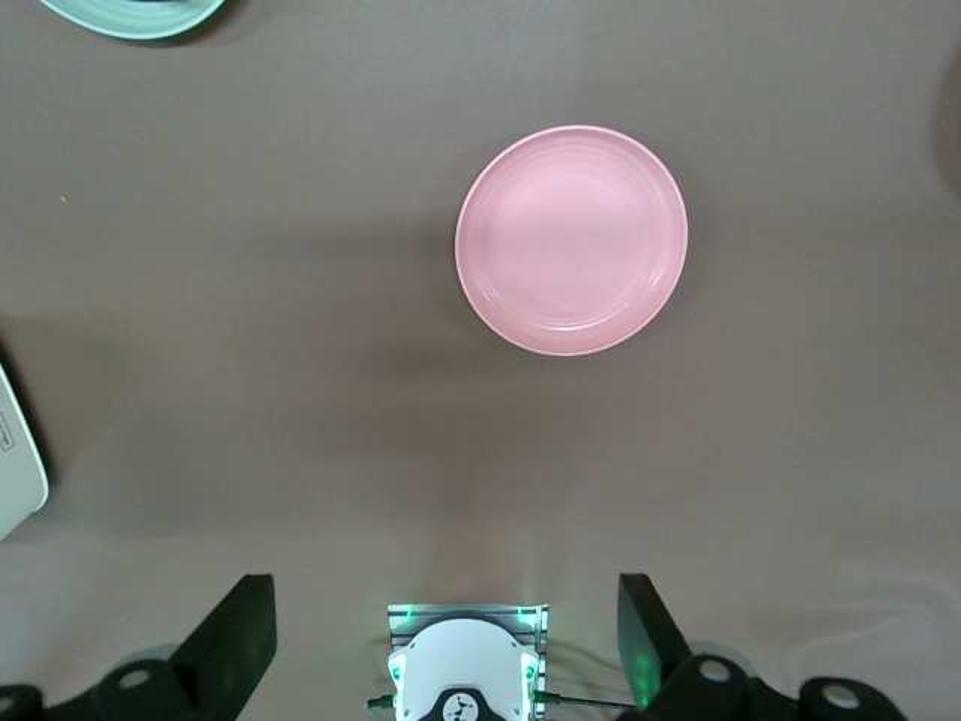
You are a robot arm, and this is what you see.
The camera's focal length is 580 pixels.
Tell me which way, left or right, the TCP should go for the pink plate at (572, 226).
right

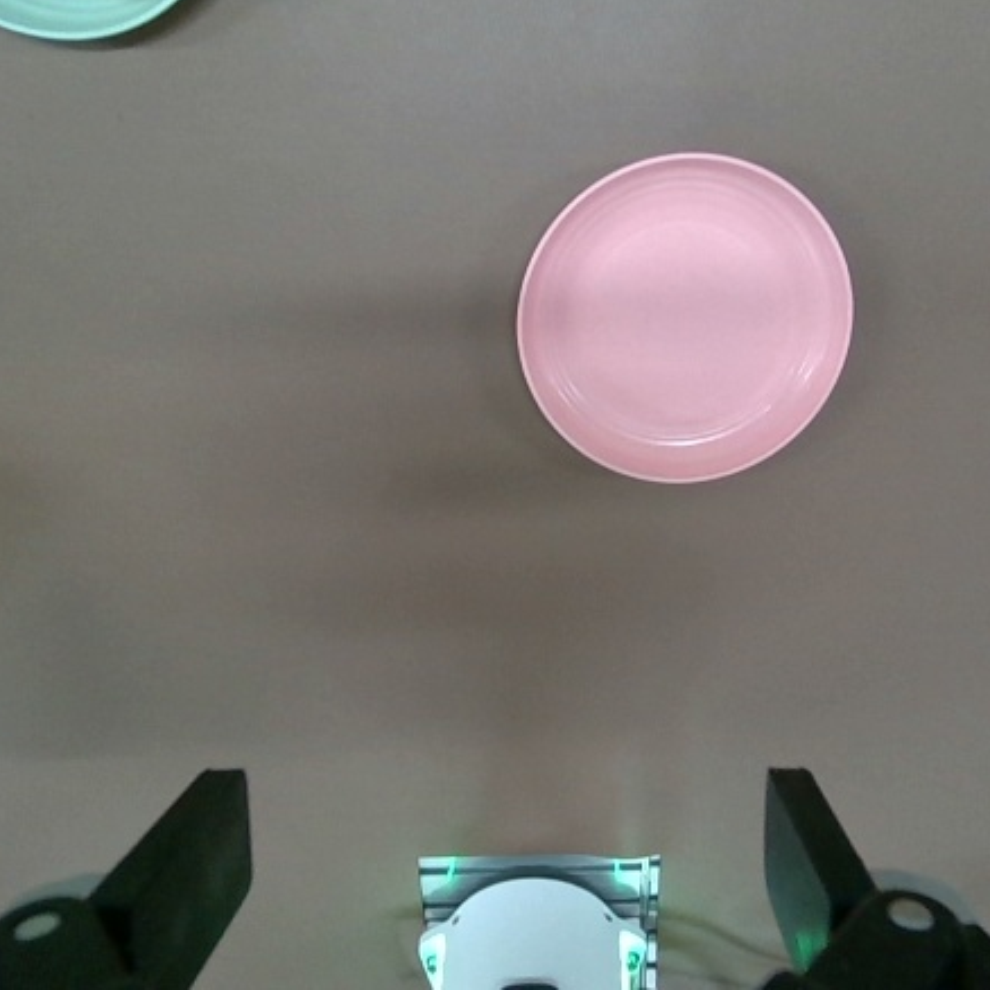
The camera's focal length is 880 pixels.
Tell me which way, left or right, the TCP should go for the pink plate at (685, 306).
right

